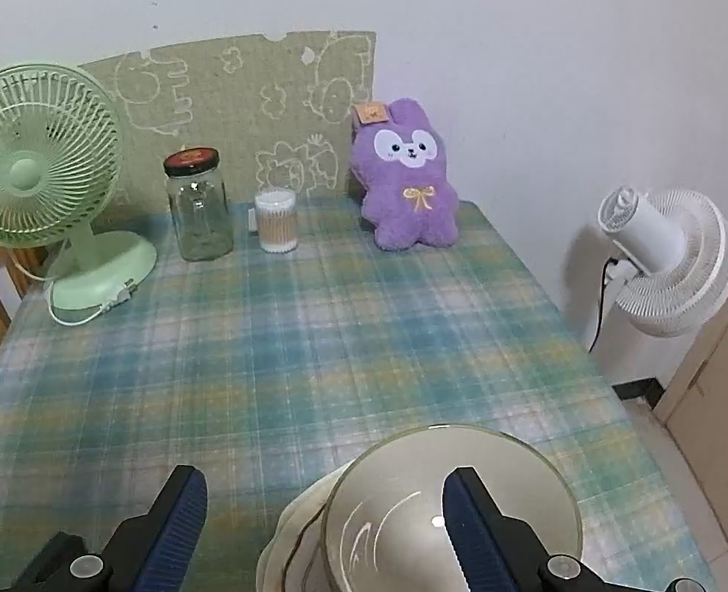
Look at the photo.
measured depth of the point at (8, 307) - 676 mm.
the point at (708, 463) to the point at (350, 494) dist - 1431 mm.
real distance the point at (523, 214) to the point at (248, 51) - 557 mm.
the point at (248, 51) z distance from camera - 564 mm.
3D dist the point at (8, 307) to the point at (610, 460) - 960 mm.
lens-to-point at (708, 463) distance - 1061 mm.
